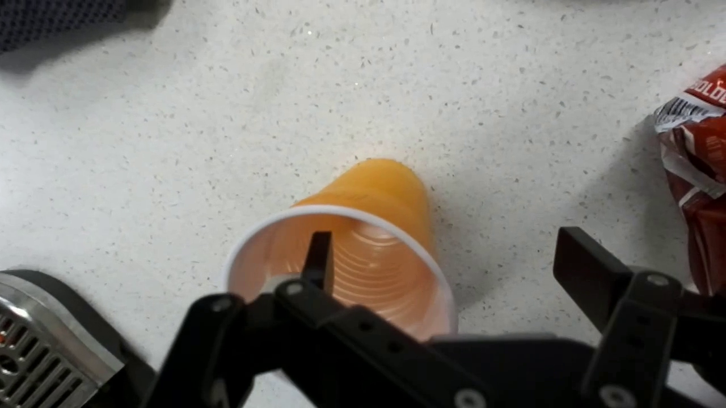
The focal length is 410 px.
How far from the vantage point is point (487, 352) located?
0.089 meters

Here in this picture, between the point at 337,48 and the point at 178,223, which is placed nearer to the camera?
the point at 337,48

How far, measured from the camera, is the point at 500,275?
0.269 metres

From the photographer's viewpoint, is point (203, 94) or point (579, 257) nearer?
point (579, 257)

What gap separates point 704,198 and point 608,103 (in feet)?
0.209

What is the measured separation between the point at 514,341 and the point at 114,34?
28.3 centimetres

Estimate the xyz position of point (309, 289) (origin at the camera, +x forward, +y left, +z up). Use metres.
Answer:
(0.111, 0.015, -0.024)

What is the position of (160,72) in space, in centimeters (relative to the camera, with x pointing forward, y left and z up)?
(25.9, 12.9, 7.9)

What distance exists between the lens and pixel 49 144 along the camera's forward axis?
0.969 feet

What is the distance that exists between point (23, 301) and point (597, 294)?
0.376 meters

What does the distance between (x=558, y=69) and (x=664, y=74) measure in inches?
2.00

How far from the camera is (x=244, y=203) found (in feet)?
0.932

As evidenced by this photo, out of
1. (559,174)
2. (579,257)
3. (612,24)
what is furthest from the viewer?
(559,174)

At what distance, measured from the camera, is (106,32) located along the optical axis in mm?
256

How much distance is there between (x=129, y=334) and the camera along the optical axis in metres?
0.353

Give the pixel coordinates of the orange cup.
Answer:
[391, 184]

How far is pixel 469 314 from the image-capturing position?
28.5cm

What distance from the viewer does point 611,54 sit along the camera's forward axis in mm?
211
